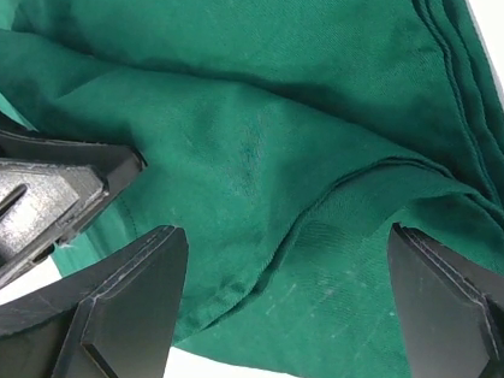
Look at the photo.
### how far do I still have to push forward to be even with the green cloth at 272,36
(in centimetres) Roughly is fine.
7

